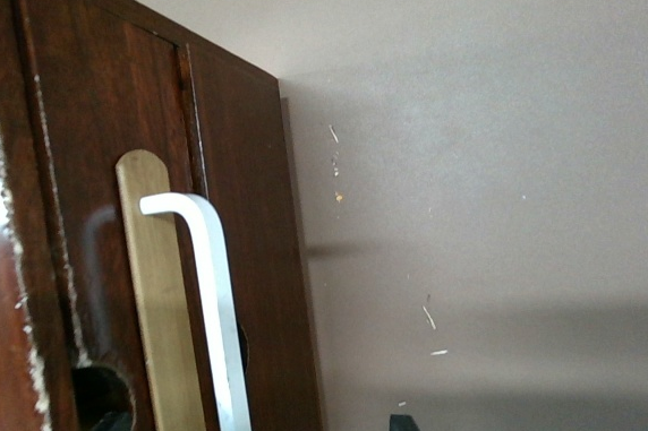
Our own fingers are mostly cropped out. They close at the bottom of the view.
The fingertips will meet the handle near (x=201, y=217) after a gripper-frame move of 0.02 metres to the left, 0.08 metres up and 0.01 metres forward.
